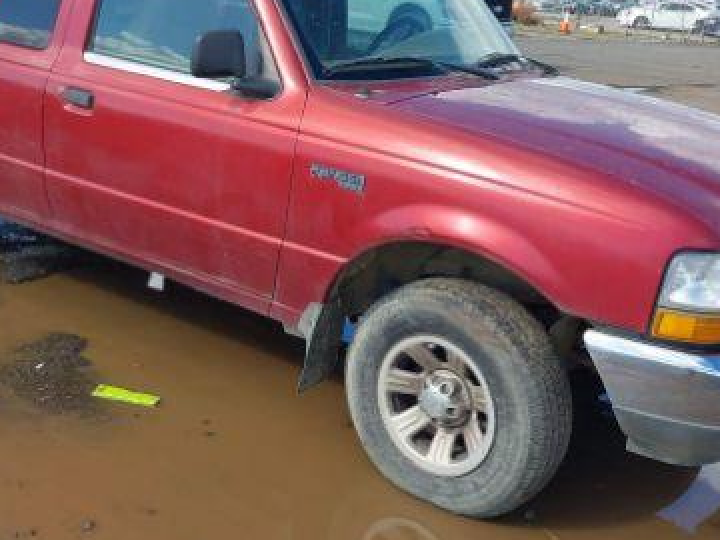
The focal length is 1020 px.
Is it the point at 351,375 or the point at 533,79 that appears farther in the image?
the point at 533,79

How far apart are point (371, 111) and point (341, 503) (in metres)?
1.42

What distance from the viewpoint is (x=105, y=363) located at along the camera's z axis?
4.64 m

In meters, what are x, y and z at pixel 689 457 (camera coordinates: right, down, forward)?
(1.04, 0.59, 3.30)

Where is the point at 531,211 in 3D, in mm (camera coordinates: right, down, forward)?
(543, -189, 3273)

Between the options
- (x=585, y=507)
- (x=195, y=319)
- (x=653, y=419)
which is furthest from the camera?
(x=195, y=319)

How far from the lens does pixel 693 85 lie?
17.8m

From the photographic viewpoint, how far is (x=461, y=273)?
3.75 m

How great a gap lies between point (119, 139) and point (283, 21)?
903mm

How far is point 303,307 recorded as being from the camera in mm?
3938

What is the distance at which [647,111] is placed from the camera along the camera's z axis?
13.9 ft

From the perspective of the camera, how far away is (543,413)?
3.38 meters

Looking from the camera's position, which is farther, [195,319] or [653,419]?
[195,319]

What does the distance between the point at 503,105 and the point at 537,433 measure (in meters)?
1.25

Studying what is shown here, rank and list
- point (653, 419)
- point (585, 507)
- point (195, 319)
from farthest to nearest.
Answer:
point (195, 319)
point (585, 507)
point (653, 419)

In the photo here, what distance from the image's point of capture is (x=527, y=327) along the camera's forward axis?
340cm

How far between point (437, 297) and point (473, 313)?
0.15 m

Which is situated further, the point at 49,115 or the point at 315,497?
the point at 49,115

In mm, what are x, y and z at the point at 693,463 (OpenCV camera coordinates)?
(1055, 611, 3320)

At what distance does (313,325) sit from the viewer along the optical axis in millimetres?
3850

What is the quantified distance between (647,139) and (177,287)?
2.87 meters

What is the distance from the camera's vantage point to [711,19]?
38534mm

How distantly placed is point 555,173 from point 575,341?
0.68 metres
